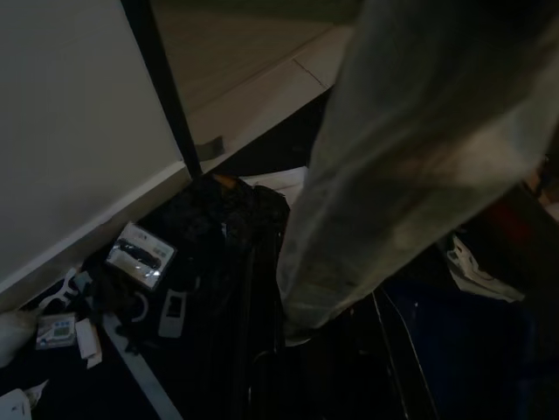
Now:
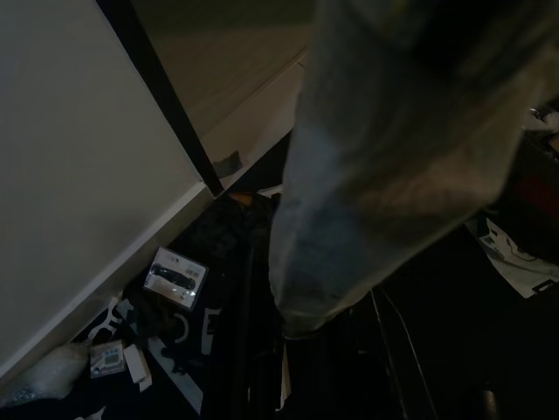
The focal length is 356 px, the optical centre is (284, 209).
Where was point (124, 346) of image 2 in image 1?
[77, 320]
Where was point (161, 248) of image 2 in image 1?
[130, 223]
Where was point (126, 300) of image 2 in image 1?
[85, 272]
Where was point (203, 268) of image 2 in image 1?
[172, 249]
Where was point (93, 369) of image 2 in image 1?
[40, 340]
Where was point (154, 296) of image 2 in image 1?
[116, 271]
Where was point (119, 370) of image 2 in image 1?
[67, 344]
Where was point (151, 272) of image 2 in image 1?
[116, 247]
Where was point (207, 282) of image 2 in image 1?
[173, 263]
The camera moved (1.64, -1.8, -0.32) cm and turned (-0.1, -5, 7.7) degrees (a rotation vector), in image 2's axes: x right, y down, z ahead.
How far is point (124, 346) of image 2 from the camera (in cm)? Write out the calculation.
In image 1: (77, 320)
Lens distortion: small
Corrected for the turn = (77, 320) rotated by (0.1, 5, -7.7) degrees = (132, 338)
Shift in x = 132 − 124 = 8 px, too small to triangulate
Depth ≈ 69.2 cm
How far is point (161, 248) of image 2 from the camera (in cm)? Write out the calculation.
In image 1: (130, 223)
Lens distortion: small
Corrected for the turn = (130, 223) rotated by (0.1, 5, -7.7) degrees = (169, 240)
Shift in x = 169 − 161 = 8 px, too small to triangulate
Depth ≈ 76.6 cm
